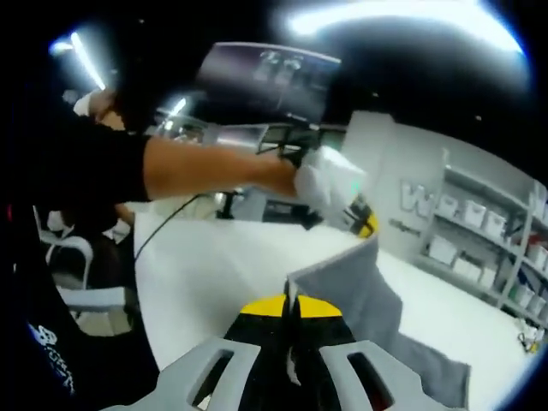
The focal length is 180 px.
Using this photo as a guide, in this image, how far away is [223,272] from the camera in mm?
339

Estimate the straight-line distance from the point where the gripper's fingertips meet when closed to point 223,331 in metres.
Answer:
0.157

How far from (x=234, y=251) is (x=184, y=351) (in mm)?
313

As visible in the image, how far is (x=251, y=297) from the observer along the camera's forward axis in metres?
0.294

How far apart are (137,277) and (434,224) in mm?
2889

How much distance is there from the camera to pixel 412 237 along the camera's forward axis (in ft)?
6.923

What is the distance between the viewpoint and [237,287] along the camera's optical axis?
12.18 inches

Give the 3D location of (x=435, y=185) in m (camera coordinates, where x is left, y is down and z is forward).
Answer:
(-2.174, -0.409, 1.922)

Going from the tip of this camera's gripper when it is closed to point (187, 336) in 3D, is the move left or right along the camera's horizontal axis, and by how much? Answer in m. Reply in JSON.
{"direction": "left", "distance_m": 0.133}

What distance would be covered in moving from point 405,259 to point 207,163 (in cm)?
275.4

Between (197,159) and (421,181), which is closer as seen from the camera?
(197,159)

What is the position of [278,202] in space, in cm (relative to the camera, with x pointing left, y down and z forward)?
(7.4, -15.4, 248.3)

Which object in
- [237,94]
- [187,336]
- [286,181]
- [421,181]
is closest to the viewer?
[187,336]

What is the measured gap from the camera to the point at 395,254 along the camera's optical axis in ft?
7.367

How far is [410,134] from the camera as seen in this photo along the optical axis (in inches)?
84.75

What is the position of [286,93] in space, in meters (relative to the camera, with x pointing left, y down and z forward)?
(-0.009, -0.452, 0.577)

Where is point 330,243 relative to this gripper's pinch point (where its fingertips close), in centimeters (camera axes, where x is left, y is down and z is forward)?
(-20.2, 8.3, 69.1)

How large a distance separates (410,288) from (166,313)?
728mm

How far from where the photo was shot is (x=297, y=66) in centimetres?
54.2

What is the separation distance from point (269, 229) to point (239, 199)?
6.247 feet

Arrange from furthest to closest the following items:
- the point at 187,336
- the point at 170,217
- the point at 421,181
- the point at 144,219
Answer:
the point at 421,181 > the point at 170,217 > the point at 144,219 > the point at 187,336

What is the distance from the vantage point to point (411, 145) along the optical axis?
7.078ft

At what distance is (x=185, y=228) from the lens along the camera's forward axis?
0.470 metres

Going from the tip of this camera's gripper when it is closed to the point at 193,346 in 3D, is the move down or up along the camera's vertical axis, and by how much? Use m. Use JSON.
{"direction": "down", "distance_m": 0.104}

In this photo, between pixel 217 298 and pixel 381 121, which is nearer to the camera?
pixel 217 298

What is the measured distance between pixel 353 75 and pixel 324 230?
237.2 cm

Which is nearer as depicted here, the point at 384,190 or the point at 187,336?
the point at 187,336
